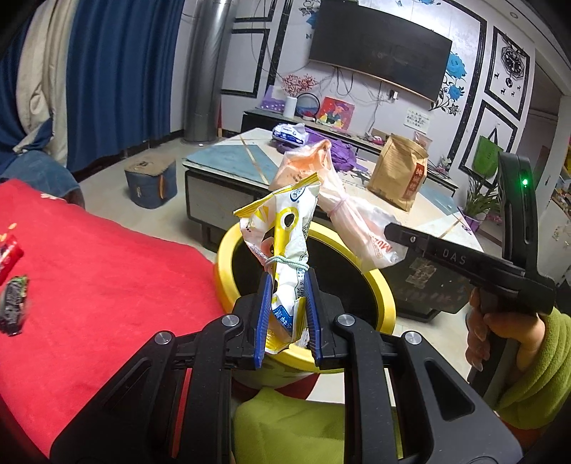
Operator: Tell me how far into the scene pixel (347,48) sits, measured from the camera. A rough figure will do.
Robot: About 140 cm.
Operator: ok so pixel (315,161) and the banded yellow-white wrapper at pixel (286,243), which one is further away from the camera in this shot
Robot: Pixel (315,161).
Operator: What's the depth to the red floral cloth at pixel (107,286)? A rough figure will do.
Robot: About 15 cm.
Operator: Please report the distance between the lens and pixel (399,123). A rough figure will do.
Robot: About 167 cm.
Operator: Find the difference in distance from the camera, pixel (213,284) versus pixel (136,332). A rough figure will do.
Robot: About 9 cm.
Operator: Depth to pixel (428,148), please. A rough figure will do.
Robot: About 167 cm.
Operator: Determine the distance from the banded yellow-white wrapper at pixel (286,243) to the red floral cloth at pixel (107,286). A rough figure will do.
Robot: About 17 cm.
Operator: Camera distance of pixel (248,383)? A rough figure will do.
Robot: About 33 cm.
